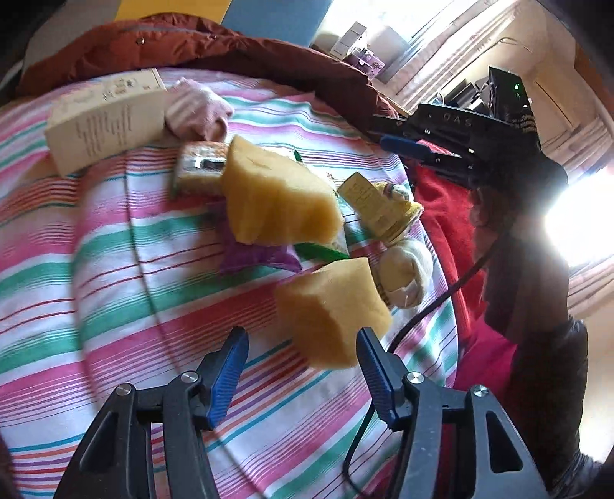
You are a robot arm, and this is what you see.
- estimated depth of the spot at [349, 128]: 36.8 cm
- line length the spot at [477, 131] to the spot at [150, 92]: 21.7 cm
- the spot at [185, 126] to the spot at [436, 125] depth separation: 3.3 cm
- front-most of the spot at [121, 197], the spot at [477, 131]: the spot at [477, 131]
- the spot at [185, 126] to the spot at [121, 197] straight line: 7.7 cm
